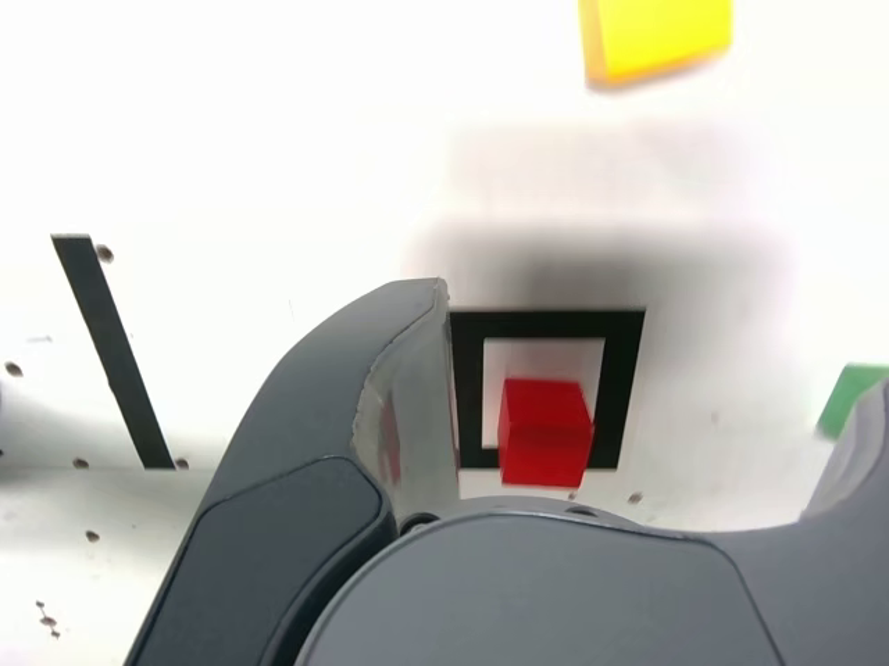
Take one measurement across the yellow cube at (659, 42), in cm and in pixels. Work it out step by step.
True size ≈ 4.9 cm
Opposite edges: (584, 42), (729, 42)
Size in pixels = 729 - 584 = 145 px
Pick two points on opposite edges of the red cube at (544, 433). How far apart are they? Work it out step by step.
True size ≈ 5.3 cm
Opposite edges: (542, 484), (548, 380)
Size in pixels = √((548 - 542)² + (484 - 380)²) = 104 px
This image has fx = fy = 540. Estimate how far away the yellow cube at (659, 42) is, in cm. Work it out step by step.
Depth = focal length × true size / size in pixels = 540 × 4.9 / 145 = 18.2 cm
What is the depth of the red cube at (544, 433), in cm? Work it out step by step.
Depth = focal length × true size / size in pixels = 540 × 5.3 / 104 = 27.5 cm
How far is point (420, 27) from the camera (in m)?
0.212
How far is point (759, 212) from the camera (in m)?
0.242
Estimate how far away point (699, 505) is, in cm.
32.9
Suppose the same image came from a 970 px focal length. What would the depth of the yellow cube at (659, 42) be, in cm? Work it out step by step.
Depth = focal length × true size / size in pixels = 970 × 4.9 / 145 = 32.8 cm
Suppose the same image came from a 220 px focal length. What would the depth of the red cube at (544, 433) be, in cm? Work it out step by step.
Depth = focal length × true size / size in pixels = 220 × 5.3 / 104 = 11.2 cm
